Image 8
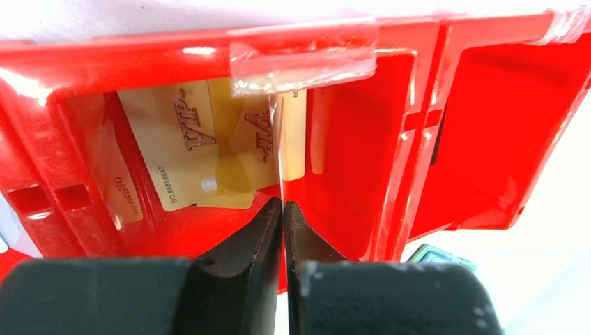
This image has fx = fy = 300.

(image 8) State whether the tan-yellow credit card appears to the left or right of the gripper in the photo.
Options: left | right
left

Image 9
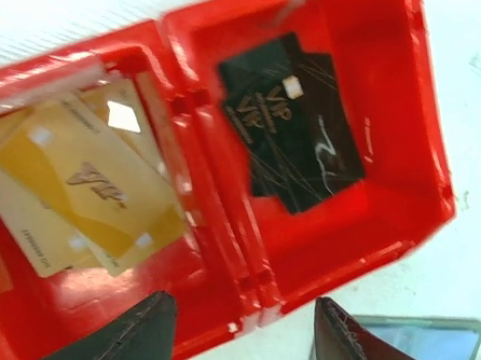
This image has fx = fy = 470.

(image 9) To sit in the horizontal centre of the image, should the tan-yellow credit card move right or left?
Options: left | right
right

